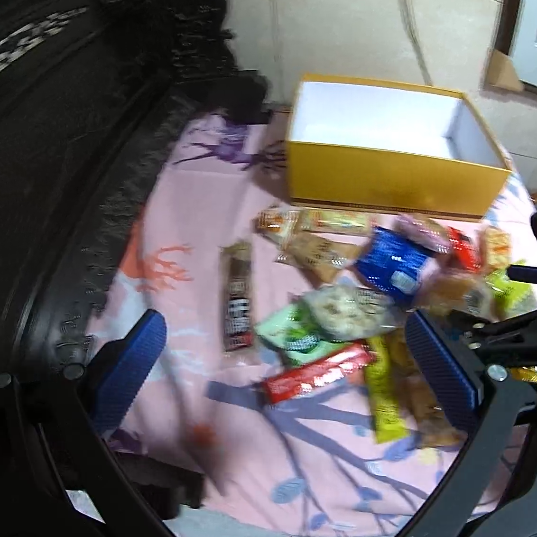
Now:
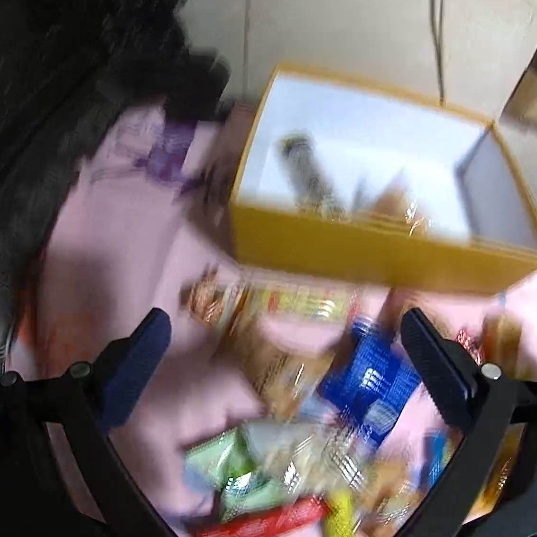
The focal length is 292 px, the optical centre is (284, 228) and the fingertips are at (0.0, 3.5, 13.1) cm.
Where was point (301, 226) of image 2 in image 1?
[334, 153]
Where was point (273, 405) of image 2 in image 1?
[321, 280]
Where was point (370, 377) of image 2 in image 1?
[390, 255]
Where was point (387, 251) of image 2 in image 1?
[395, 175]
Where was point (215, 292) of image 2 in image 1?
[276, 216]
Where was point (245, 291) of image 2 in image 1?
[297, 216]
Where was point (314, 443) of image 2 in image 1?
[351, 298]
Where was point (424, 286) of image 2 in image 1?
[425, 208]
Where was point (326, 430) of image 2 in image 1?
[360, 290]
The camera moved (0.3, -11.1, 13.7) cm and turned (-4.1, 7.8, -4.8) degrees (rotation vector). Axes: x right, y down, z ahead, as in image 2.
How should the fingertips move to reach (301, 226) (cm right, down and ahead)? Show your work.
Match in image 1: (334, 153)
Lens distortion: small
Without the rotation = (334, 153) rotated by (4.1, -7.8, 4.8) degrees = (301, 134)
Disparity in y = 134 - 226 = -92 px
Pixels from centre = 134 - 228 = -94 px
Depth = (focal length × move down - pixels from centre × move ahead) / disparity = (292 × (-11.1) - (-94) × 13.7) / (-92) = (-3241.2 - (-1287.8)) / (-92) = -1953.4 / (-92) = 21.2 cm
Right of the camera = (x - centre x) × depth / focal length = (301 - 284) × 21.2 / 292 = 1.2 cm
Down from the camera = (y - centre y) × depth / focal length = (226 - 228) × 21.2 / 292 = -0.1 cm
Offset = (right, down, depth) - fingertips = (1.2, -0.1, 21.2) - (0.0, 3.5, 13.1) = (1.2, -3.6, 8.1) cm
Between the fingers? no
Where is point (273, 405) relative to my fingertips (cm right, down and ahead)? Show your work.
Match in image 1: (321, 280)
Lens distortion: too large to triangulate
Depth by eye ≈ 20.6 cm
Right of the camera ≈ -0.9 cm
Down from the camera ≈ 14.4 cm
Offset = (right, down, depth) - fingertips = (-0.9, 14.4, 20.6) - (0.0, 3.5, 13.1) = (-0.9, 10.9, 7.5) cm
Between the fingers? no
